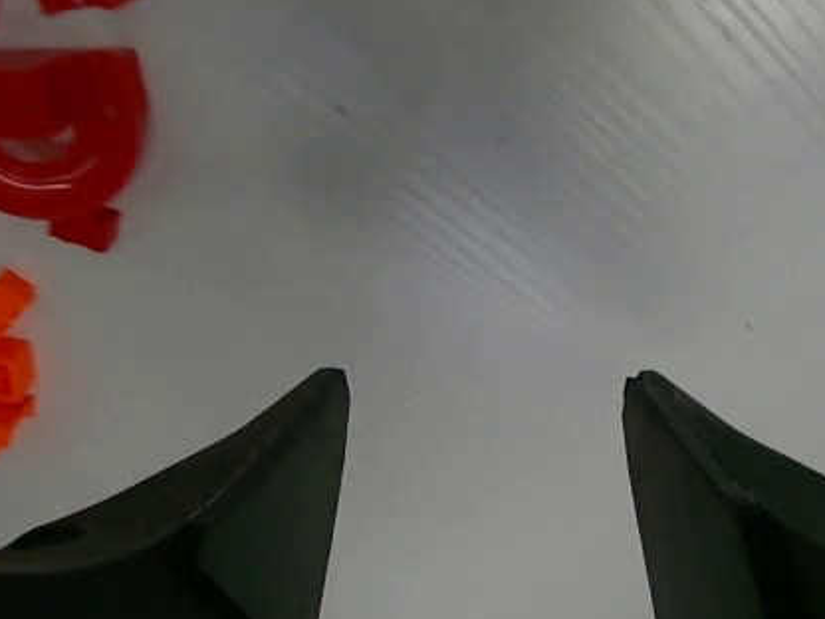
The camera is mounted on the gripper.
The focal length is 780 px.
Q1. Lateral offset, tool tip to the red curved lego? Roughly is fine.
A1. left by 0.11 m

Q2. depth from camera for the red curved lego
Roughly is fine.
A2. 0.18 m

